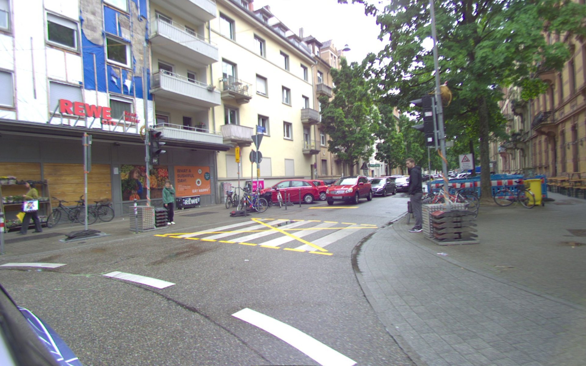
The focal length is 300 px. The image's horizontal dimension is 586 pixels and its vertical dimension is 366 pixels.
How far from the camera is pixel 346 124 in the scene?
27024 millimetres

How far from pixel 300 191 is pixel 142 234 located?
10.9m

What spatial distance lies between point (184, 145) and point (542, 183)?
1570 centimetres

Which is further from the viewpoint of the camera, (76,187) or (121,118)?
(121,118)

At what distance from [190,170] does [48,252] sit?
11.3 m

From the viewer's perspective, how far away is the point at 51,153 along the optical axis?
1225cm

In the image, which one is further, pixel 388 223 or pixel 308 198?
pixel 308 198

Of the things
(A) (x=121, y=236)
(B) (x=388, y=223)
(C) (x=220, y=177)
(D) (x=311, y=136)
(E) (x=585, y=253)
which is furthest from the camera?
(D) (x=311, y=136)

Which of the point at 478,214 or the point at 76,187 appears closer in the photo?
the point at 478,214

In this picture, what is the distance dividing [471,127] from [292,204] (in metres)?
25.9

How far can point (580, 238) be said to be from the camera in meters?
6.07

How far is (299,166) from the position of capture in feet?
99.9

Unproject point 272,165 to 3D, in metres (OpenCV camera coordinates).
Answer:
(-1.41, -1.42, 26.22)

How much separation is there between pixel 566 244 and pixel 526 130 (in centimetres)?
3290

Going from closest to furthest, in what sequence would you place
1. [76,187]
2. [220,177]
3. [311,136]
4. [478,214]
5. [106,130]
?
[478,214] → [76,187] → [106,130] → [220,177] → [311,136]

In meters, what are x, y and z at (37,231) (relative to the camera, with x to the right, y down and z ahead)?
(-8.38, 1.61, 10.18)

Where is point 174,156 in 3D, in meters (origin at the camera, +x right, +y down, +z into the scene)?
(-6.54, -1.41, 17.42)

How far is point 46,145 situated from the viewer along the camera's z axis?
478 inches

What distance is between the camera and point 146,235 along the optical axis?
9460 mm

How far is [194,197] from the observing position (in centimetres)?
1766

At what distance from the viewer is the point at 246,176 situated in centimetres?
2313

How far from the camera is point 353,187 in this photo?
17.2 metres

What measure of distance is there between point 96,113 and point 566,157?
89.5 ft
